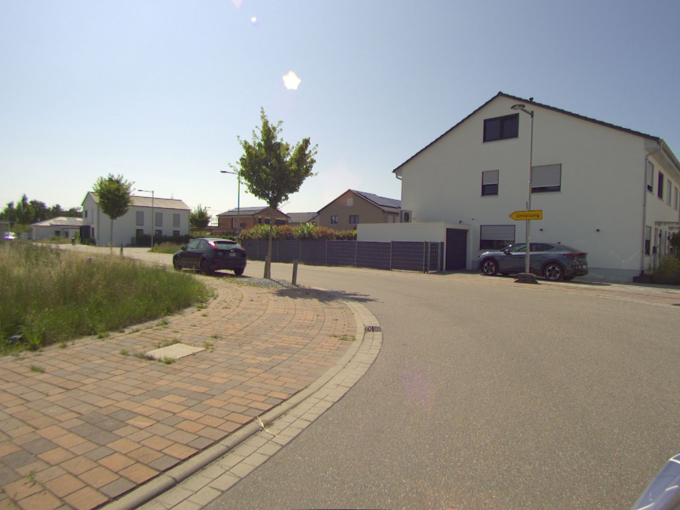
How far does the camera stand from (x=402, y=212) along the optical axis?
25.2 m

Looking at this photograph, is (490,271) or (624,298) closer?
(624,298)

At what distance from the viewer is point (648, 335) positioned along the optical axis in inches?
284

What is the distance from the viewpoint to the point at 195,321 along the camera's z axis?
7433mm

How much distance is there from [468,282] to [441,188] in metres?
10.4

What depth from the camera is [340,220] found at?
68389mm

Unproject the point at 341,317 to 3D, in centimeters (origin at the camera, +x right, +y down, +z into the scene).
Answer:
(4, 124, 870)

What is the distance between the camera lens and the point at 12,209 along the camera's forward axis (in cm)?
6623

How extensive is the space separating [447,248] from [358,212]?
146 feet

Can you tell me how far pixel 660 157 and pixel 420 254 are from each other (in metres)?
12.4

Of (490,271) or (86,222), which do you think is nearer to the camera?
(490,271)

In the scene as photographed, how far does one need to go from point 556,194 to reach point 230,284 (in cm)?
1608

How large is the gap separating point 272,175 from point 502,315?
8.87 metres

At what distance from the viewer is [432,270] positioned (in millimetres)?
20548

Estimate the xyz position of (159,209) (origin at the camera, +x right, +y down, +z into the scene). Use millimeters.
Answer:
(-28885, -7049, 67618)

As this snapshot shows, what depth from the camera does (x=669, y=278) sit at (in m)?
17.4

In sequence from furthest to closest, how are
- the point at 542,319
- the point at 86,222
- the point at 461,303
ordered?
the point at 86,222, the point at 461,303, the point at 542,319

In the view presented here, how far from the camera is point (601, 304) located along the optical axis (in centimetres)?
1077

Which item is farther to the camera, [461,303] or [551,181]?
[551,181]

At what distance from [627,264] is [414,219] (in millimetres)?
11405

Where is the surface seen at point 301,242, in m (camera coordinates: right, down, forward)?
(-2.49, -0.78, 27.17)

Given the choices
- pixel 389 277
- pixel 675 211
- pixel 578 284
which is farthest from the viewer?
pixel 675 211

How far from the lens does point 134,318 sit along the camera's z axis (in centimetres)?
714
